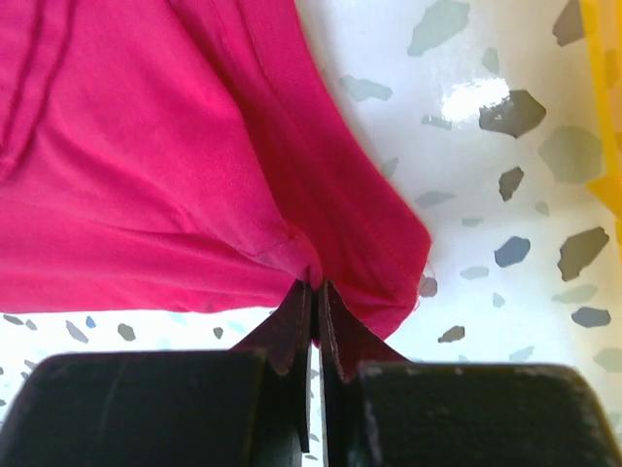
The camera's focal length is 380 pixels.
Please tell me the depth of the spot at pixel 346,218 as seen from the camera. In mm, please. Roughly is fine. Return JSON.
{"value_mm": 157}
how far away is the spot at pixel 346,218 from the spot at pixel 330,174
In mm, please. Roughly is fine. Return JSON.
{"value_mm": 19}
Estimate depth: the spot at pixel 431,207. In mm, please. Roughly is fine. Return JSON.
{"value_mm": 154}
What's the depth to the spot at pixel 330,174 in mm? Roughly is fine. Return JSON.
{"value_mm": 150}
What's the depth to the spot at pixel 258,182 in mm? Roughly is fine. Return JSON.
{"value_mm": 152}
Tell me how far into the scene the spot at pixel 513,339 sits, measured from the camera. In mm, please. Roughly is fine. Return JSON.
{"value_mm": 182}
